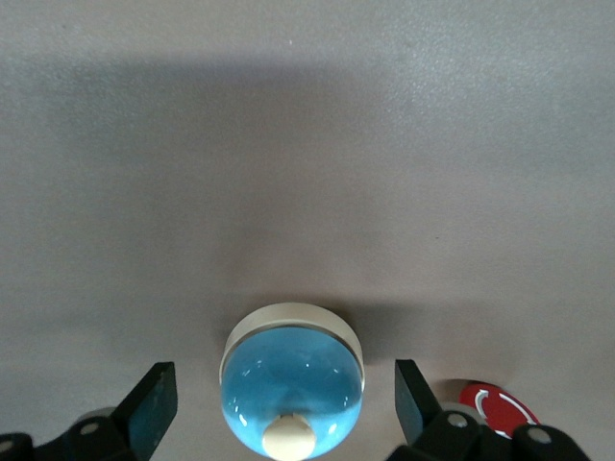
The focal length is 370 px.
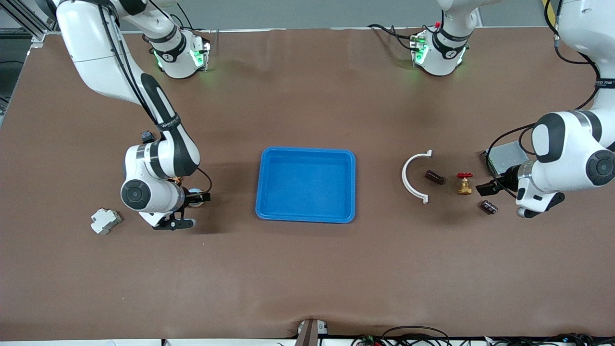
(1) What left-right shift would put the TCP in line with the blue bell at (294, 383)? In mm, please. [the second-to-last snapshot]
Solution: 5 to the right
